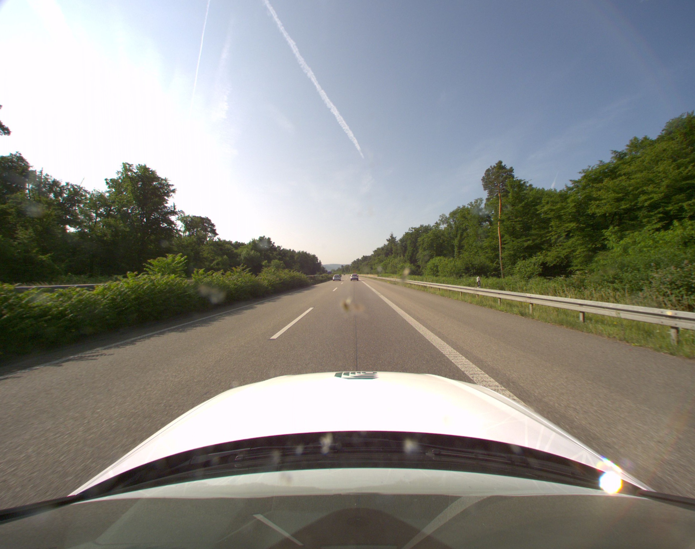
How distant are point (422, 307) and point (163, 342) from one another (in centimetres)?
932

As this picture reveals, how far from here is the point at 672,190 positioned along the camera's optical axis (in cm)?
2313

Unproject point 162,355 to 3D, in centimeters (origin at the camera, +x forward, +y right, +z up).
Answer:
(511, -372, -160)

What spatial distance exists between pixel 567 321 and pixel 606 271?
5.51 m

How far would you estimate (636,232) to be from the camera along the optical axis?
23.9 meters

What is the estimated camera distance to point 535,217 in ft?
127

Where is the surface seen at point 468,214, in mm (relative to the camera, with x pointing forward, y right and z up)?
(53986, 24088, 12070)

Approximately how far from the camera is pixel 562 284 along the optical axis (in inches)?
479

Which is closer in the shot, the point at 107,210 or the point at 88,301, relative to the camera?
the point at 88,301

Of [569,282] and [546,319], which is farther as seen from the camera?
[569,282]

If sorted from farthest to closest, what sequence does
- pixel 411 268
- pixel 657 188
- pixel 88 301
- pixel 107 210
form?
pixel 411 268, pixel 107 210, pixel 657 188, pixel 88 301

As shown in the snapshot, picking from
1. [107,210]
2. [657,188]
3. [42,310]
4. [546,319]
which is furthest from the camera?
[107,210]

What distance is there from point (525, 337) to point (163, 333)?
9306mm

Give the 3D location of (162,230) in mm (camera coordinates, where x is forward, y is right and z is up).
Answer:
(46125, -33706, 7463)

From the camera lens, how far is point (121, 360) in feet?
15.8

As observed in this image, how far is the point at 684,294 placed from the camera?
7539mm

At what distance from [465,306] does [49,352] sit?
1295 cm

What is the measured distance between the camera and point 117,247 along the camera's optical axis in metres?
39.5

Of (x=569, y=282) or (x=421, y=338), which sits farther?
(x=569, y=282)

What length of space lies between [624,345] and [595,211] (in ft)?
97.0

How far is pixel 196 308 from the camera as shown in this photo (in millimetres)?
10873

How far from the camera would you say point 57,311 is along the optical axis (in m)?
5.96

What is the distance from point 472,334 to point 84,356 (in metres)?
8.28
